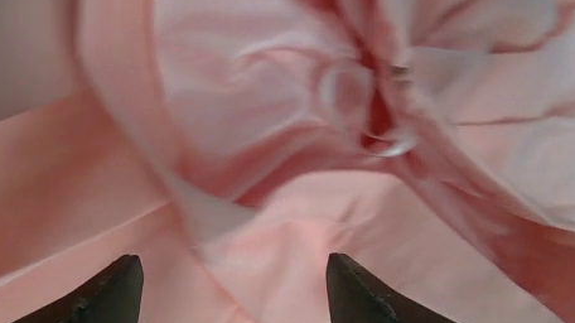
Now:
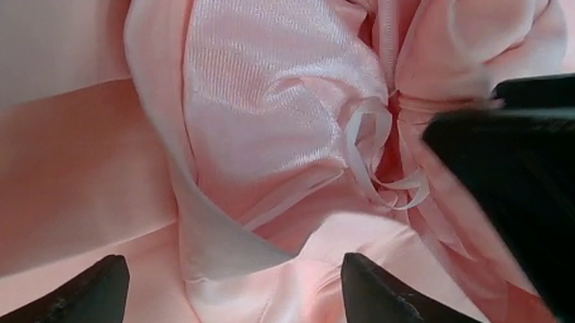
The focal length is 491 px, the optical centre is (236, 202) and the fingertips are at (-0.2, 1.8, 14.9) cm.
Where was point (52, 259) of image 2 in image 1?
[75, 242]
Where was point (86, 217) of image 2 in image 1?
[95, 206]
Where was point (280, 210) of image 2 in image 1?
[262, 175]
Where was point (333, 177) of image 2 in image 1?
[313, 137]
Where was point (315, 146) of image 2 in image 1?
[290, 112]
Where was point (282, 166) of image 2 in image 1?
[260, 136]
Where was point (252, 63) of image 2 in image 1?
[213, 49]
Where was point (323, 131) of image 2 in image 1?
[295, 98]
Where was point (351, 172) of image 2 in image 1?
[332, 129]
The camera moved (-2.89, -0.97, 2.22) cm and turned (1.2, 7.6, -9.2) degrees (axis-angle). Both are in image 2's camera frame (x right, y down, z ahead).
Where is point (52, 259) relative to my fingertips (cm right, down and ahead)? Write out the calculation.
In image 1: (75, 242)
Lens distortion: small
Without the rotation = (75, 242) rotated by (-1.2, -7.6, 9.2) degrees = (-6, 222)
Disparity in x = -6 - 52 = -58 px
Pixels from centre = -6 - 236 = -242 px
Depth = (focal length × move right - pixels from centre × move ahead) / disparity = (491 × (-2.89) - (-242) × 2.22) / (-58) = (-1418.99 - (-537.24)) / (-58) = -881.75 / (-58) = 15.2 cm
Right of the camera = (x - centre x) × depth / focal length = (52 - 236) × 15.2 / 491 = -5.7 cm
Down from the camera = (y - centre y) × depth / focal length = (259 - 202) × 15.2 / 491 = 1.8 cm
From the fingertips = (right, down, depth) - fingertips = (-5.7, 1.8, 15.2) - (-0.2, 1.8, 14.9) = (-5.5, 0.0, 0.3) cm
Between the fingers? no
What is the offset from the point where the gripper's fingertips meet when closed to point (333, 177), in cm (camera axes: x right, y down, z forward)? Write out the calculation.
In image 1: (313, 137)
Lens distortion: small
Without the rotation = (313, 137) rotated by (-1.2, -7.6, 9.2) degrees = (256, 156)
Disparity in x = 256 - 333 = -77 px
Pixels from centre = 256 - 236 = 20 px
Depth = (focal length × move right - pixels from centre × move ahead) / disparity = (491 × (-2.89) - 20 × 2.22) / (-77) = (-1418.99 - 44.4) / (-77) = -1463.39 / (-77) = 19.0 cm
Right of the camera = (x - centre x) × depth / focal length = (333 - 236) × 19.0 / 491 = 3.8 cm
Down from the camera = (y - centre y) × depth / focal length = (177 - 202) × 19.0 / 491 = -1.0 cm
From the fingertips = (right, down, depth) - fingertips = (3.8, -1.0, 19.0) - (-0.2, 1.8, 14.9) = (4.0, -2.8, 4.1) cm
Between the fingers? no
